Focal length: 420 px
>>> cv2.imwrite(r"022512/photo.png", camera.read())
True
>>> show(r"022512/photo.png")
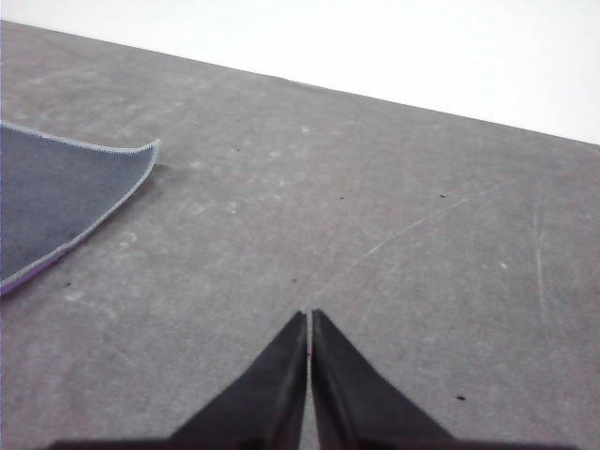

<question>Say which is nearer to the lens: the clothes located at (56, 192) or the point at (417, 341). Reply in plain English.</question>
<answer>In the depth comparison of the clothes located at (56, 192) and the point at (417, 341), the closer one is the point at (417, 341).</answer>
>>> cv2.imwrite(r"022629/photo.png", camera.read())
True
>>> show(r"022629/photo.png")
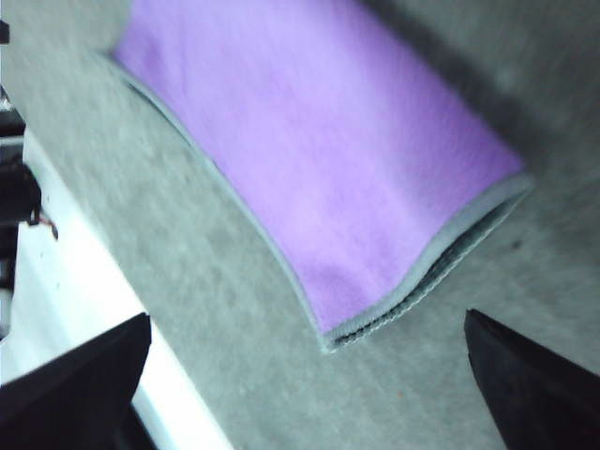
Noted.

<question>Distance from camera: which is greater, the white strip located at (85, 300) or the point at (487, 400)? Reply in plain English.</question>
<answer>Out of the white strip located at (85, 300) and the point at (487, 400), the one further from the camera is the white strip located at (85, 300).</answer>
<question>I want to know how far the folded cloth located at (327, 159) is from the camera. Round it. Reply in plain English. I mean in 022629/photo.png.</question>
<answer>The camera sees the folded cloth located at (327, 159) at a depth of 19 cm.</answer>
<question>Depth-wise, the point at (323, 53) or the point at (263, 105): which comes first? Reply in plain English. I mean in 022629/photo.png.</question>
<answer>Measured from the camera, the closer of the point at (323, 53) and the point at (263, 105) is the point at (323, 53).</answer>
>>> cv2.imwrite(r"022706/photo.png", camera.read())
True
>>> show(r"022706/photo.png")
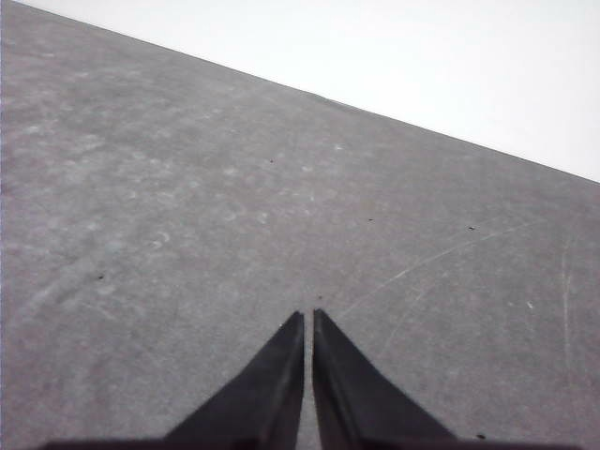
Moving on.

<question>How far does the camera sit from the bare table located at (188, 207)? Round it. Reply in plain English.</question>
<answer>The bare table located at (188, 207) lies at roughly 36 cm from the camera.</answer>
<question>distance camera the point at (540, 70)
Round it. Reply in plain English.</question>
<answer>The camera is separated from the point at (540, 70) by 62 cm.</answer>
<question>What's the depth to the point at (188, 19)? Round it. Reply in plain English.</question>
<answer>The distance between the lens and the point at (188, 19) is 72 cm.</answer>
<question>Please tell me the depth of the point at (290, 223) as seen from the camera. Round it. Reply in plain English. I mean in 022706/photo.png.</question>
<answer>The range from the camera to the point at (290, 223) is 38 cm.</answer>
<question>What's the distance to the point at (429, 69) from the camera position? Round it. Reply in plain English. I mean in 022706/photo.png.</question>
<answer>Along the camera's viewing axis, the point at (429, 69) is 66 cm out.</answer>
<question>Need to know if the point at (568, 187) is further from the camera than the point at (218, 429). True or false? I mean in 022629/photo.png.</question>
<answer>False</answer>
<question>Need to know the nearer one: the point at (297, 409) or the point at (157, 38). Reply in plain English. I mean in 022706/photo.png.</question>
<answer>Comparing how far the point at (297, 409) and the point at (157, 38) are from the camera, the nearer is the point at (297, 409).</answer>
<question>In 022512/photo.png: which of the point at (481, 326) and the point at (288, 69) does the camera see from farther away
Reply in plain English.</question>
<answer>Of the two, the point at (481, 326) and the point at (288, 69), the farther is the point at (288, 69).</answer>
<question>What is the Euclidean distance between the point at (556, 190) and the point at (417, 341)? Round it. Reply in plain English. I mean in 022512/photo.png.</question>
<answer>Between the point at (556, 190) and the point at (417, 341), the distance is 33 cm.</answer>
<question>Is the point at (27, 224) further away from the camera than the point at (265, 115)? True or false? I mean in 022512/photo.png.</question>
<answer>False</answer>
